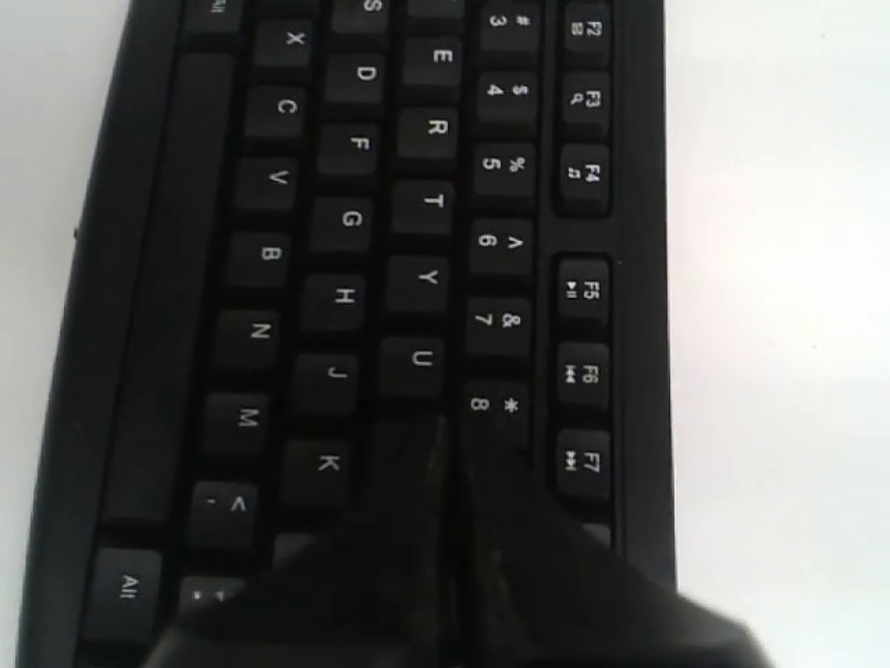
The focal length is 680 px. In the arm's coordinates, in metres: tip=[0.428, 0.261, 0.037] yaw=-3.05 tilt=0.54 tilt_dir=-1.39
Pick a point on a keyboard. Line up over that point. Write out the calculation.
Keyboard: at (369, 212)
Going straight down, the gripper lands at: (455, 485)
Error right in the image ≈ -0.021 m
Error up in the image ≈ 0.062 m
Image right, in the arm's axes = (cos(yaw), sin(yaw)) = (cos(-3.05), sin(-3.05)) = (-0.996, -0.091)
Image up, in the arm's axes = (-sin(yaw), cos(yaw)) = (0.091, -0.996)
Move = error right · image right + error up · image up = -0.021 · (-0.996, -0.091) + 0.062 · (0.091, -0.996) = (0.027, -0.060) m
Target = tip + move = (0.428, 0.261) + (0.027, -0.060) = (0.455, 0.201) m
Distance to move = √(0.027² + (-0.060)²) = 0.066 m
Lined up already (within 0.02 m)? 0.066 ≥ 0.02, so no
